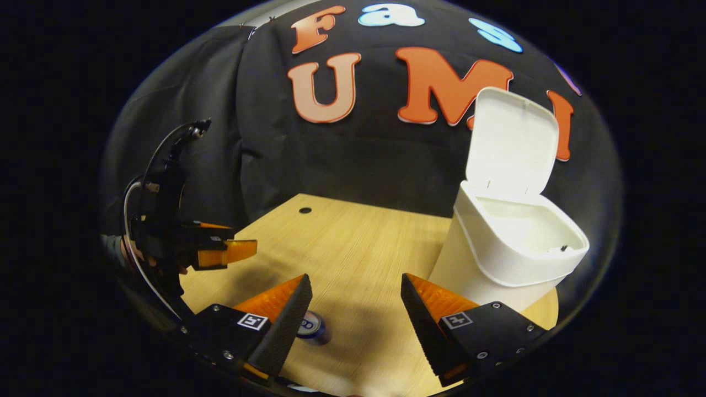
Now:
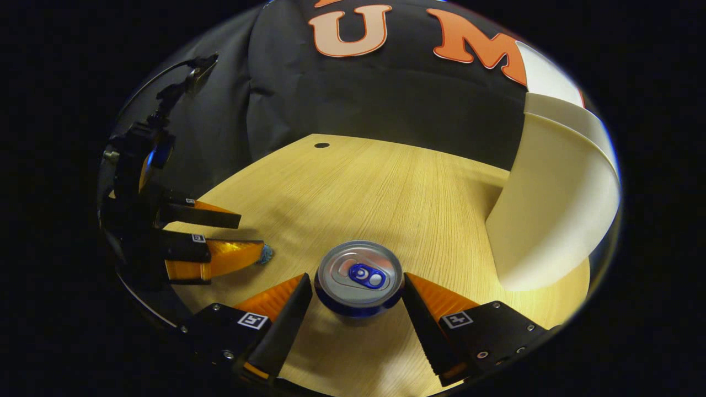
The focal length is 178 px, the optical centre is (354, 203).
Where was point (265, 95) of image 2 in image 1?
[255, 157]
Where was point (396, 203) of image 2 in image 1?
[354, 270]
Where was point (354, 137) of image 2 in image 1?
[334, 199]
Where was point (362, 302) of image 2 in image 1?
[306, 335]
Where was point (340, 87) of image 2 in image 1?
[319, 155]
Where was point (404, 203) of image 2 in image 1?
[361, 269]
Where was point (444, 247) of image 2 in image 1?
[385, 305]
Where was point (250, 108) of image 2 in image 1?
[243, 170]
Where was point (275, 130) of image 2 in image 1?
[266, 192]
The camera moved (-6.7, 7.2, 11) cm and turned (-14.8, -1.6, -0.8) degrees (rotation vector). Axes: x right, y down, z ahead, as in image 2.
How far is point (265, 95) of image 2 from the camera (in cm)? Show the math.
Same point in image 1: (255, 157)
Lens distortion: too large to triangulate
Estimated depth ~ 48.7 cm
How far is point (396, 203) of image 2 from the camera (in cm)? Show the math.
Same point in image 1: (354, 270)
Lens distortion: too large to triangulate
Estimated depth ~ 32.0 cm
